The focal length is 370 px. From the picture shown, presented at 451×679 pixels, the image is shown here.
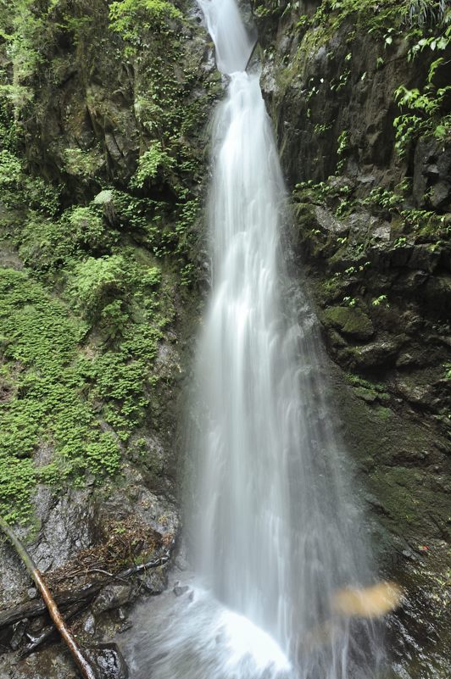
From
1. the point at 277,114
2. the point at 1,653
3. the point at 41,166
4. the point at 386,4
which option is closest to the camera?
the point at 1,653

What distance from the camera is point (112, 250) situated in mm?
8725

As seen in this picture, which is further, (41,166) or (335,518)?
(41,166)

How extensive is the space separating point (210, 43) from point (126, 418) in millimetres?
10552

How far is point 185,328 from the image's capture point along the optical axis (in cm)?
779

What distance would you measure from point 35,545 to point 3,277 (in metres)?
5.64

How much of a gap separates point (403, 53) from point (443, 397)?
15.2 feet

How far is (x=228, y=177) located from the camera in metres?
8.17

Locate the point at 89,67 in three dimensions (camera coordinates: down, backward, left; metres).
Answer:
(-6.56, -9.17, 3.25)

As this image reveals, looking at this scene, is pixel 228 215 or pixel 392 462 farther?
pixel 228 215

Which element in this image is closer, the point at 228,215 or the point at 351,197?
the point at 351,197

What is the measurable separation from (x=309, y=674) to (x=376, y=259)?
5190 millimetres

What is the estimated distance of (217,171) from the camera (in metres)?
8.40

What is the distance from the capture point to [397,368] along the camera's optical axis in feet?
17.3

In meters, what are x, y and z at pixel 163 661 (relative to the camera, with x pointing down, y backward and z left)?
(3.72, -4.34, 0.71)

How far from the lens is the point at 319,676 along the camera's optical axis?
4.02m

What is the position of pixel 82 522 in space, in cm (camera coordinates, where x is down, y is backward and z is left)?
(269, -561, 208)

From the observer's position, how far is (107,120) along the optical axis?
880cm

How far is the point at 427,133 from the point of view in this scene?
4590 mm

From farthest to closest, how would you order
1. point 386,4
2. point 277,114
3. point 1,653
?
point 277,114
point 386,4
point 1,653

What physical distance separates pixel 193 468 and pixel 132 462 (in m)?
1.04

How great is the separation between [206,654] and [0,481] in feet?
12.2

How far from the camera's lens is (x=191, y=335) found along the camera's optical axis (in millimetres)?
7677
